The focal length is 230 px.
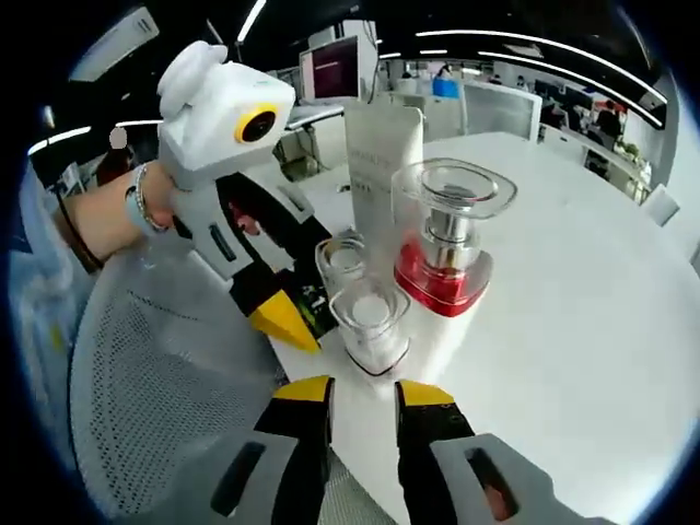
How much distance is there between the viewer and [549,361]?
0.533ft

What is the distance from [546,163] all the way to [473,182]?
80.2cm

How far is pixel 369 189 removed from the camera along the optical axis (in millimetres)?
111

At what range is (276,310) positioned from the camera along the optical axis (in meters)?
0.12

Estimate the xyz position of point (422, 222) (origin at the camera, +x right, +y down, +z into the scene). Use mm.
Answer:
(22, -19, 83)

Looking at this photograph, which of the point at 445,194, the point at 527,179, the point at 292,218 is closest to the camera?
the point at 445,194

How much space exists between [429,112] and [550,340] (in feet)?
10.14

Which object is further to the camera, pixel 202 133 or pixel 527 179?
pixel 527 179

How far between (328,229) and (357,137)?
0.791ft

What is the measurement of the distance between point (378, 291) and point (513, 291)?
20.8 cm

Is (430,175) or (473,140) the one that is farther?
(473,140)

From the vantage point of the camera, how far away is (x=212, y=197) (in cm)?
11.1

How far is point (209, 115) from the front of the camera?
0.232 ft

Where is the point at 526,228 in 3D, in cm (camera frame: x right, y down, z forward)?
(26.0, -7.4, 30.0)

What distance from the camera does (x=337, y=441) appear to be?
5.80 inches

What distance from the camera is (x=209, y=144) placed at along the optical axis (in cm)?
8.2

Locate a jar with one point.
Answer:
(369, 319)

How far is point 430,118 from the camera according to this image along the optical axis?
7.839 feet
